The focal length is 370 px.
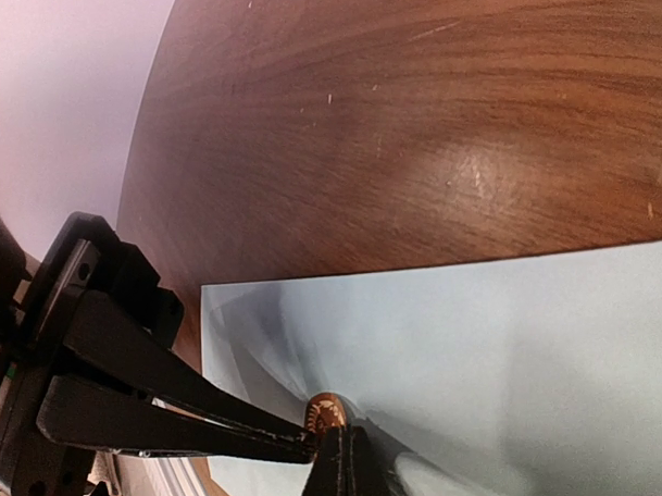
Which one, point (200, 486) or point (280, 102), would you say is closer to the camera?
point (280, 102)

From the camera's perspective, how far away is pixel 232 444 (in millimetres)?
88

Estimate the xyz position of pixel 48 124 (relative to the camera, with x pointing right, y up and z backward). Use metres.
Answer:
(-0.434, 0.188, -0.428)

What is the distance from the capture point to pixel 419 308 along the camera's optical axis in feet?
0.28

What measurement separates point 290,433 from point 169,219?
0.674 feet

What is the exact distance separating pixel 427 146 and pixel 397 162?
10 millimetres

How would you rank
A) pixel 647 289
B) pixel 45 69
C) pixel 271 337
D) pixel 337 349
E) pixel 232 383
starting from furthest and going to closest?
pixel 45 69 → pixel 232 383 → pixel 271 337 → pixel 337 349 → pixel 647 289

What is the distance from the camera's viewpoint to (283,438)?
0.312 ft

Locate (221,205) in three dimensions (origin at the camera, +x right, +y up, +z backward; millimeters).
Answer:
(-55, 21, -179)

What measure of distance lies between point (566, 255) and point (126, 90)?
59.1 centimetres

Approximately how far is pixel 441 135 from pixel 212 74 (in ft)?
0.63

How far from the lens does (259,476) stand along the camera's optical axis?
135 millimetres

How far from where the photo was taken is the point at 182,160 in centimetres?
24.5

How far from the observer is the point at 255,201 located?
151 mm

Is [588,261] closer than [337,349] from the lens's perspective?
Yes

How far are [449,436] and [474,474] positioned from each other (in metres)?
0.01

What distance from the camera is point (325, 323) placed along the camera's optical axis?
109 mm

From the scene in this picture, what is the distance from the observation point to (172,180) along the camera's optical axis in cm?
26.0

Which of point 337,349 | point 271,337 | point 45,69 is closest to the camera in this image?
point 337,349

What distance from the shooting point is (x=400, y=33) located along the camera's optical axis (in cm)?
9.6

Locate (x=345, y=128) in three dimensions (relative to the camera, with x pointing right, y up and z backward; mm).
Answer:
(4, 37, -111)

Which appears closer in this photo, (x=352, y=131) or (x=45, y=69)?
(x=352, y=131)

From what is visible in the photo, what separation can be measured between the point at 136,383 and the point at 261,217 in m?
0.08
